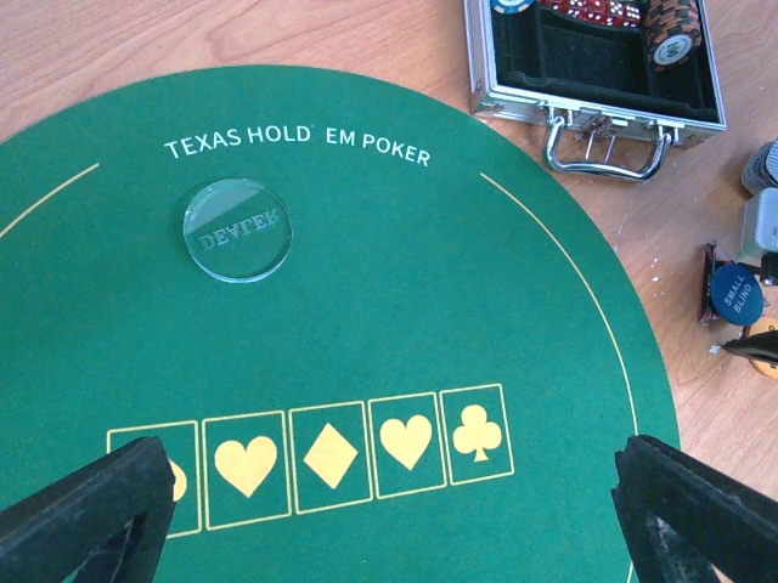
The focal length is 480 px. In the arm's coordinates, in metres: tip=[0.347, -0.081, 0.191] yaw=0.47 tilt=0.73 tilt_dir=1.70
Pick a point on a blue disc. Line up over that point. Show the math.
Blue disc: pixel (736, 292)
Spot straight below the gripper: (300, 431)
Offset right in the picture ≈ 0.318 m
Offset up in the picture ≈ 0.098 m
Picture right, in the arm's axes = (cos(yaw), sin(yaw)) = (cos(0.47), sin(0.47)) = (0.892, 0.453)
Picture up, in the arm's axes = (-sin(yaw), cos(yaw)) = (-0.453, 0.892)
Move = offset right × picture right + offset up × picture up = 0.318 × (0.892, 0.453) + 0.098 × (-0.453, 0.892) = (0.239, 0.231) m
New position = tip + move = (0.347, -0.081) + (0.239, 0.231) = (0.586, 0.150) m
Distance to move = √(0.239² + 0.231²) = 0.332 m
Lined up before moving (within 0.02 m)? 0.332 ≥ 0.02, so no
